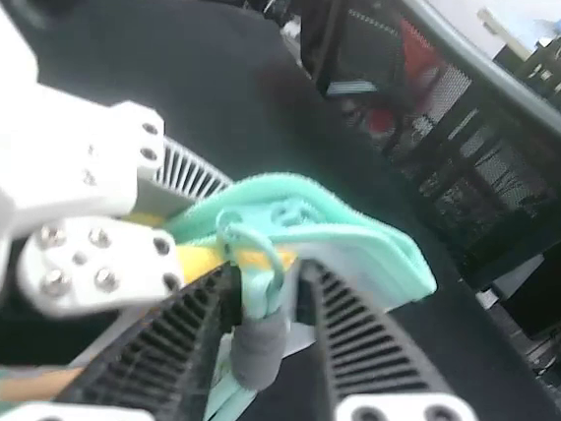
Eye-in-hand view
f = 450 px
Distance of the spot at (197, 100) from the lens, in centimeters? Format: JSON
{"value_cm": 52.6}
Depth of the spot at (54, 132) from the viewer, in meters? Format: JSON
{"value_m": 0.105}
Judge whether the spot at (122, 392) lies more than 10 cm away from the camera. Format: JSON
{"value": false}
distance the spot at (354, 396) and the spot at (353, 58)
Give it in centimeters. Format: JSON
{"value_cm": 71.6}
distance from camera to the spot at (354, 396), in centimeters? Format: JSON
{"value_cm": 8.3}
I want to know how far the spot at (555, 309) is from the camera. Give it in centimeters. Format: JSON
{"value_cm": 166.5}
